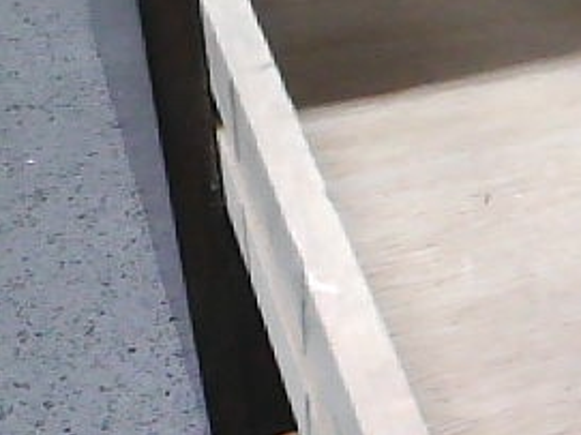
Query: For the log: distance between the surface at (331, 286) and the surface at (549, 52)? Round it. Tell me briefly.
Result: About 16 cm apart.
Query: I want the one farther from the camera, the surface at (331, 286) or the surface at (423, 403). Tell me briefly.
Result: It would be the surface at (423, 403).
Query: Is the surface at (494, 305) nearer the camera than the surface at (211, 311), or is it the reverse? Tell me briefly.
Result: The surface at (494, 305) sits closer.
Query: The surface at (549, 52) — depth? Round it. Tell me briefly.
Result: Looks like 30 cm.
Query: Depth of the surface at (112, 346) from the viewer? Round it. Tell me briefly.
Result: That's 39 cm.
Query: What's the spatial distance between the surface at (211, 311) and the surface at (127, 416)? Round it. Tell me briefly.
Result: About 9 cm.
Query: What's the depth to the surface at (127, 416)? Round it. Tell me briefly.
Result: I'd say 36 cm.
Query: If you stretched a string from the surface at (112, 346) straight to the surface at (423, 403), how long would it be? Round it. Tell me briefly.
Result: The distance is about 19 cm.
